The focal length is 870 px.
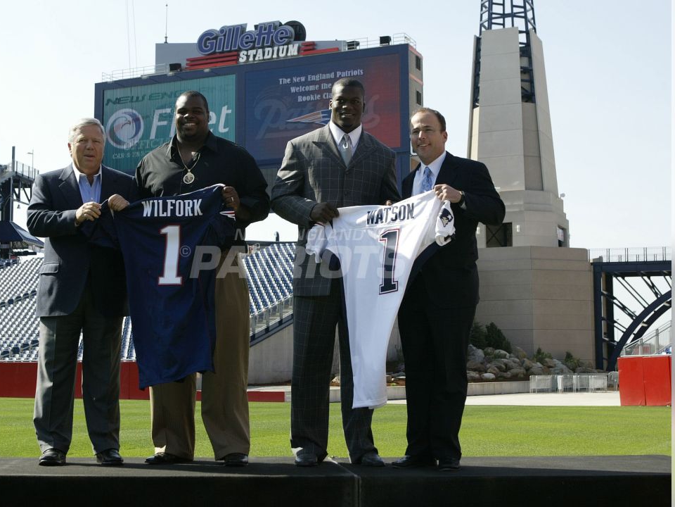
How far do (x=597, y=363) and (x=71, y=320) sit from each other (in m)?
41.1

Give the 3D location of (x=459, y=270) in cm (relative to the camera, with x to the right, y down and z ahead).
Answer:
(66, 9, 481)

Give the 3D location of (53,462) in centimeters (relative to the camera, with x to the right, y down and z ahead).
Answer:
(-148, 109, 449)

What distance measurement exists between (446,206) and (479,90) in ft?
128

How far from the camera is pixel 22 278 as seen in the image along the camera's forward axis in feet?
122

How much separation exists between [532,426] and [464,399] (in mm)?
7579

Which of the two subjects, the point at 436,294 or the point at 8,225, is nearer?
the point at 436,294

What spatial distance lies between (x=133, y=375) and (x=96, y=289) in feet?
56.7

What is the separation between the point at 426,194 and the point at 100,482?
2.24m

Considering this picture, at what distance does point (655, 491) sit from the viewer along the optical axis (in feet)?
14.2

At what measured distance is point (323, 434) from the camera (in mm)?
4865

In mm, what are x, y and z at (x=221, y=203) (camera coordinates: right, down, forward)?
(-644, -276, 4849)

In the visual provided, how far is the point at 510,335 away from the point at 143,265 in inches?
1483

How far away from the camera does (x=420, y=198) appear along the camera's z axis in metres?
4.80

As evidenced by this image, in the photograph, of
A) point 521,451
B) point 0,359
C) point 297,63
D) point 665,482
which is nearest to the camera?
point 665,482

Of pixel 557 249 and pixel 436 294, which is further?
pixel 557 249

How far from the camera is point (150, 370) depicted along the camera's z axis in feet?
15.6

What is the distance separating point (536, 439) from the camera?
9.66 meters

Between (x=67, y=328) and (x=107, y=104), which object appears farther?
(x=107, y=104)

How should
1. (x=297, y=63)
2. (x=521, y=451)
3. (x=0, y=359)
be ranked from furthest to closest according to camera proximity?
(x=297, y=63), (x=0, y=359), (x=521, y=451)

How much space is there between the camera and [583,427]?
37.8 feet

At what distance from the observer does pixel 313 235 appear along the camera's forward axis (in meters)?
4.99

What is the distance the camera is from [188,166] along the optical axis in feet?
16.4
